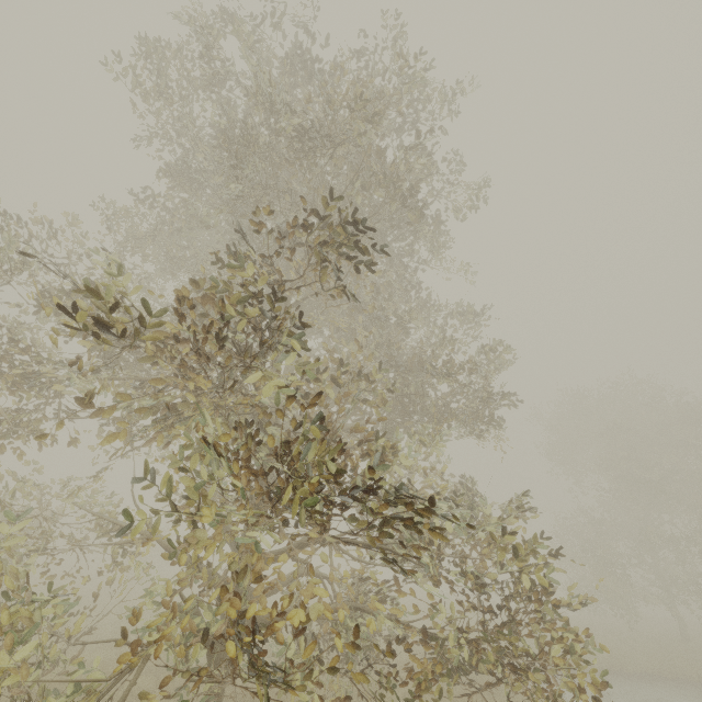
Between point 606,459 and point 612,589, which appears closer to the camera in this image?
point 612,589

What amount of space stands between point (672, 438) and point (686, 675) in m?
12.9

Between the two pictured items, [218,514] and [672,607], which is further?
[672,607]

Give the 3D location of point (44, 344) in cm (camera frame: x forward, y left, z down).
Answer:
(653, 570, -11)

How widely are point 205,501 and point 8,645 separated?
1488 mm

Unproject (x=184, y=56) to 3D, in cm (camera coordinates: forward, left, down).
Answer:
(772, 366, -648)

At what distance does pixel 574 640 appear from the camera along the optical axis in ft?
15.2

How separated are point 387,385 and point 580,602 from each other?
4.26 meters

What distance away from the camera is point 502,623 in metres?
4.64

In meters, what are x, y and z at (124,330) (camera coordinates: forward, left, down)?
(2.65, 1.71, -0.15)

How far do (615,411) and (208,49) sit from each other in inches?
1341

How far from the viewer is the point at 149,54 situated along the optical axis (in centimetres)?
726

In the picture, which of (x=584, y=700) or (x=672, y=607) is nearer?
(x=584, y=700)

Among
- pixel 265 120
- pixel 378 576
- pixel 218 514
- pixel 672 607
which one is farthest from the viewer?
pixel 378 576

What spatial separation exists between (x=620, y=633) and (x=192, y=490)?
107 ft

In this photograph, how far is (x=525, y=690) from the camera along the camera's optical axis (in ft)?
16.0

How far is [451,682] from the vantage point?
4641 mm

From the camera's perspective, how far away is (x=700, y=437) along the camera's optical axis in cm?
2347

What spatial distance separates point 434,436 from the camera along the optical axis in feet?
18.9

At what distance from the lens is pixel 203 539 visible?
2.16 m

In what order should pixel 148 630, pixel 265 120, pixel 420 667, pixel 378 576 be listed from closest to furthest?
pixel 148 630 < pixel 420 667 < pixel 265 120 < pixel 378 576

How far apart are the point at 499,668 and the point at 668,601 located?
83.8 ft

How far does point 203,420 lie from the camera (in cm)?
242
